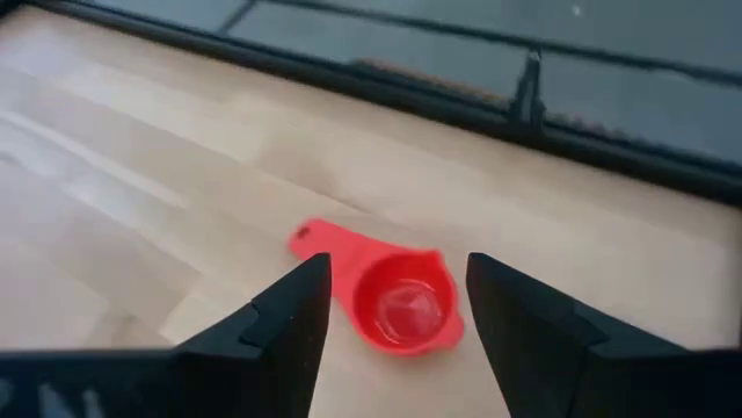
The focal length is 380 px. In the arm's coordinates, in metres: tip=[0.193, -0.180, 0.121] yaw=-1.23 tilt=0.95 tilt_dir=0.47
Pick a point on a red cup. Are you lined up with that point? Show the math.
Red cup: pixel (395, 285)
Going straight down, the gripper lands at: (425, 365)
Gap right in the picture ≈ -0.015 m
Gap up in the picture ≈ 0.045 m
Picture right, in the arm's axes = (cos(yaw), sin(yaw)) = (cos(-1.23), sin(-1.23)) = (0.334, -0.942)
Picture up, in the arm's axes = (-sin(yaw), cos(yaw)) = (0.942, 0.334)
Move = gap right * picture right + gap up * picture up = -0.015 * (0.334, -0.942) + 0.045 * (0.942, 0.334) = (0.037, 0.029) m
New position = tip + move = (0.193, -0.180) + (0.037, 0.029) = (0.230, -0.151) m
Length of the move = sqrt(0.037^2 + 0.029^2) = 0.047 m
Lined up (within 0.02 m)? 0.047 >= 0.02, so no
